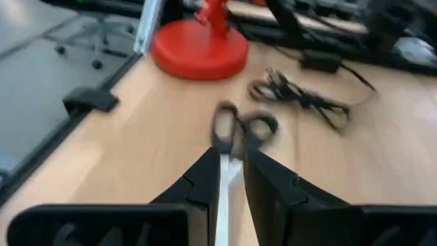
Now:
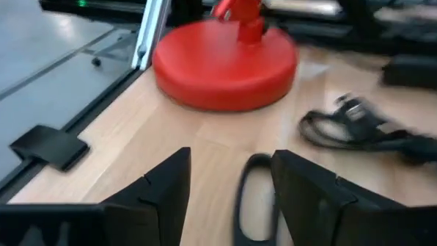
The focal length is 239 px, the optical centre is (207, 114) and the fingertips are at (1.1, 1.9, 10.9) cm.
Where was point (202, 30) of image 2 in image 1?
[185, 27]
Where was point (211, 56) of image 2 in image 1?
[192, 45]
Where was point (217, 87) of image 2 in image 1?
[198, 64]
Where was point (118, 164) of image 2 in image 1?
[139, 110]
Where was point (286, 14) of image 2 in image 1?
[241, 19]
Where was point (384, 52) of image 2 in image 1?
[301, 48]
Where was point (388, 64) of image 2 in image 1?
[303, 56]
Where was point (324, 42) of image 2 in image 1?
[263, 39]
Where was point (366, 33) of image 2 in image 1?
[292, 35]
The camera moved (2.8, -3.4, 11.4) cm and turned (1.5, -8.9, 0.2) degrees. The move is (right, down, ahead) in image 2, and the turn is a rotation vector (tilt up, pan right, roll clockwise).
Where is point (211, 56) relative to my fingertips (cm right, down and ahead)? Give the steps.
Match in image 1: (192, 45)
Lens distortion: small
Corrected for the turn = (192, 45) rotated by (-1.5, 8.9, -0.2) degrees = (229, 52)
Shift in x = 229 - 211 = 18 px
Pixels from centre = 229 - 207 = 22 px
Depth = (focal length * move right - pixels from centre * move ahead) / shift = (239 * 2.8 - 22 * 11.4) / 18 = (669.2 - 250.8) / 18 = 418.4 / 18 = 23.2 cm
Right of the camera = (x - centre x) * depth / focal length = (211 - 207) * 23.2 / 239 = 0.4 cm
Down from the camera = (y - centre y) * depth / focal length = (56 - 114) * 23.2 / 239 = -5.6 cm
Offset = (right, down, depth) - fingertips = (0.4, -5.6, 23.2) - (1.1, 1.9, 10.9) = (-0.7, -7.5, 12.3) cm
Between the fingers? no
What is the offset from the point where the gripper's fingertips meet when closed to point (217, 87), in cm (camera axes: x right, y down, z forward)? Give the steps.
Match in image 1: (198, 64)
Lens distortion: small
Corrected for the turn = (198, 64) rotated by (-1.5, 8.9, -0.2) degrees = (235, 70)
Shift in x = 235 - 217 = 18 px
Pixels from centre = 235 - 207 = 28 px
Depth = (focal length * move right - pixels from centre * move ahead) / shift = (239 * 2.8 - 28 * 11.4) / 18 = (669.2 - 319.2) / 18 = 350 / 18 = 19.4 cm
Right of the camera = (x - centre x) * depth / focal length = (217 - 207) * 19.4 / 239 = 0.8 cm
Down from the camera = (y - centre y) * depth / focal length = (87 - 114) * 19.4 / 239 = -2.2 cm
Offset = (right, down, depth) - fingertips = (0.8, -2.2, 19.4) - (1.1, 1.9, 10.9) = (-0.3, -4.1, 8.5) cm
Between the fingers? no
